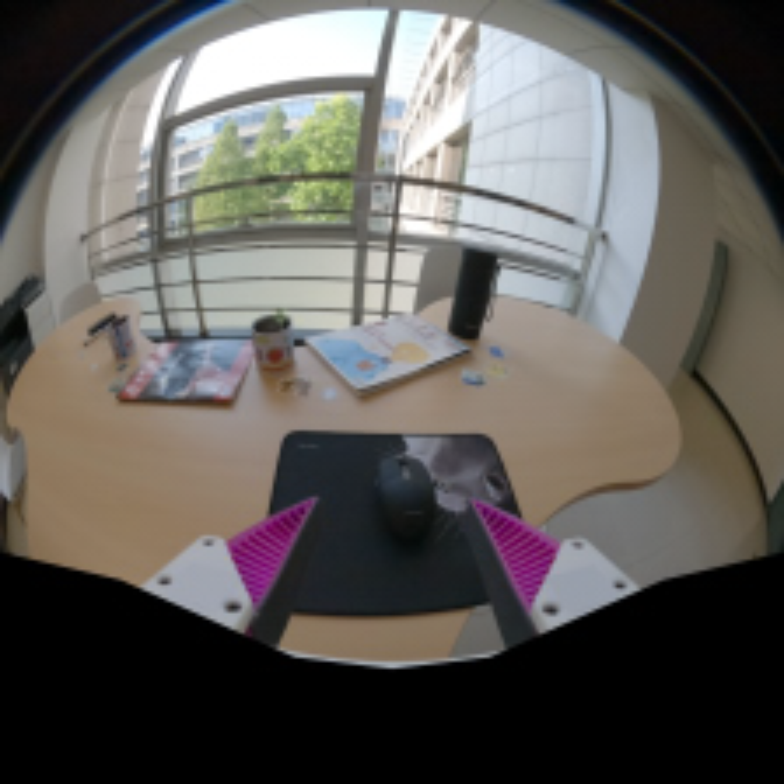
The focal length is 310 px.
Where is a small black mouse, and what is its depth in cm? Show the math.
Pixel: (404, 484)
Edges: (384, 504), (432, 492)
Size in the image = √((432 - 384)² + (504 - 492)²) = 49 px
True size ≈ 5.1 cm
Depth = focal length × true size / size in the image = 310 × 5.1 / 49 = 32.3 cm
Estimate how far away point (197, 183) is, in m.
1.306
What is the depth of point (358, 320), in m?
1.920
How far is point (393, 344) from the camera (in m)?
0.610
